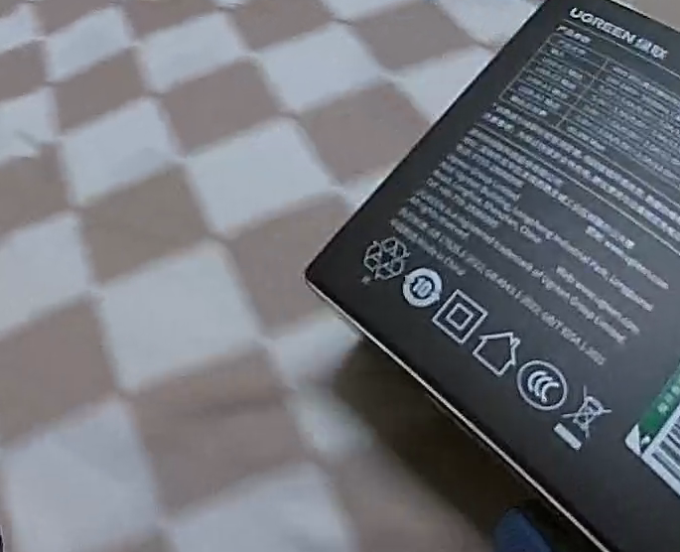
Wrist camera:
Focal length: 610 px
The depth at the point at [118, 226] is 18.0 centimetres.
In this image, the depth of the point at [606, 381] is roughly 9.5 centimetres.
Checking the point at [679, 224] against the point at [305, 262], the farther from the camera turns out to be the point at [305, 262].
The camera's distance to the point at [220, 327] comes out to 15.8 centimetres.
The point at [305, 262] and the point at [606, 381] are 9.4 centimetres apart.
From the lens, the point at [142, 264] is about 17.1 centimetres away.
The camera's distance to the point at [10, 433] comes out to 14.1 centimetres.
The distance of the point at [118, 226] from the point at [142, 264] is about 1.8 centimetres.
